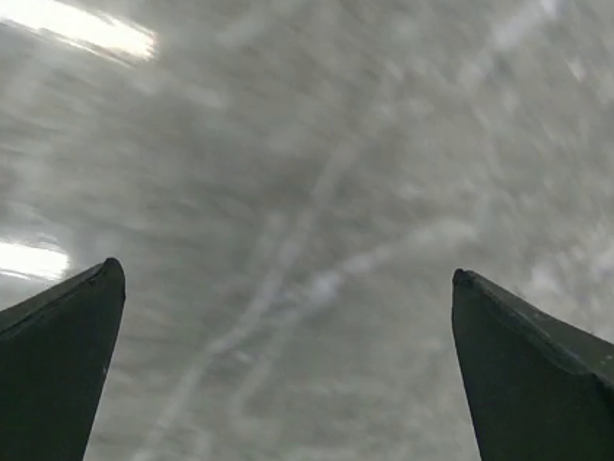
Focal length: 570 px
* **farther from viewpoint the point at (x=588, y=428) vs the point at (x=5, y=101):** The point at (x=5, y=101)
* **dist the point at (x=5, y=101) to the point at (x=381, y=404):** 24.6 centimeters
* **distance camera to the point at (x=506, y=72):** 30.4 centimeters
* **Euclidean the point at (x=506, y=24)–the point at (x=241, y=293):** 19.8 centimeters
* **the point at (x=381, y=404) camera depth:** 32.8 centimeters
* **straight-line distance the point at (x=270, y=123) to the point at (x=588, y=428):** 21.9 centimeters
